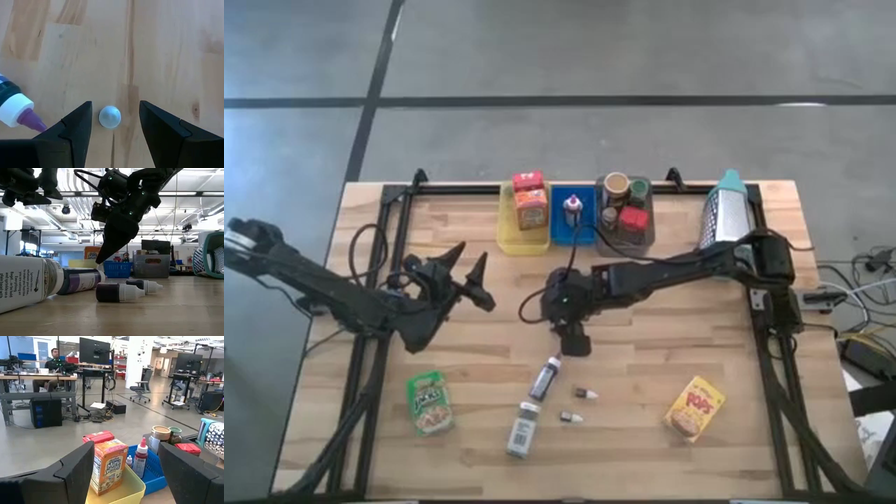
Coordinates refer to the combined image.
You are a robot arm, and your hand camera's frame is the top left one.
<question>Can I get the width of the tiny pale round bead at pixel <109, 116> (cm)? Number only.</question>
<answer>2.2</answer>
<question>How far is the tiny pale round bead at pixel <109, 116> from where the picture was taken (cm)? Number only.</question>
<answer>14.6</answer>
